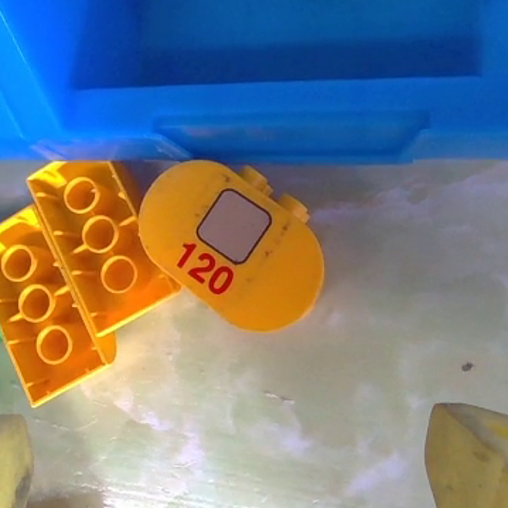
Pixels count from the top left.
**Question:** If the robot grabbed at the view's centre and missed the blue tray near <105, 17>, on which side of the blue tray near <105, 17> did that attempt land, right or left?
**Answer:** right

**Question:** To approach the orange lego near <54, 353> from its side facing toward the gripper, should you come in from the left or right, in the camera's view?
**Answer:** right

